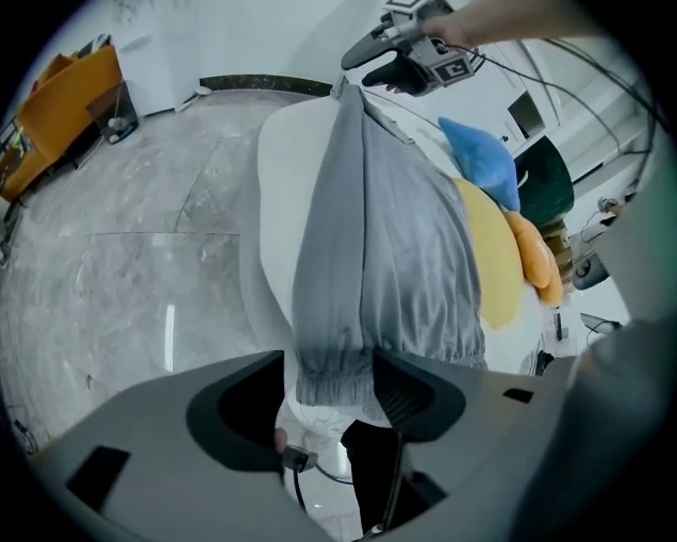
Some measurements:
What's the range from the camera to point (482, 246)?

It's 23.9 cm away.

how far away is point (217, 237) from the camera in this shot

It's about 31.3 cm away.

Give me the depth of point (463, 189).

29.4 cm from the camera.

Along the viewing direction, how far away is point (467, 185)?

Close to 30.4 cm.

